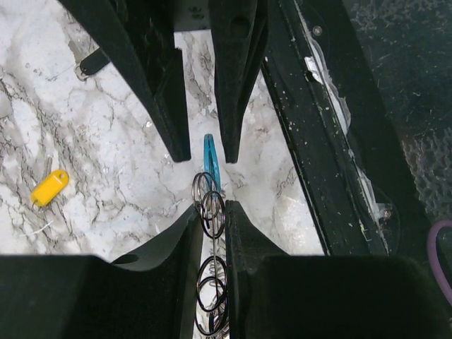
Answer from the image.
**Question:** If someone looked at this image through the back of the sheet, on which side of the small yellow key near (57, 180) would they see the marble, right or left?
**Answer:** left

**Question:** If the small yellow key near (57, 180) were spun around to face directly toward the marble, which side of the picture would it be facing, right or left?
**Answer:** right

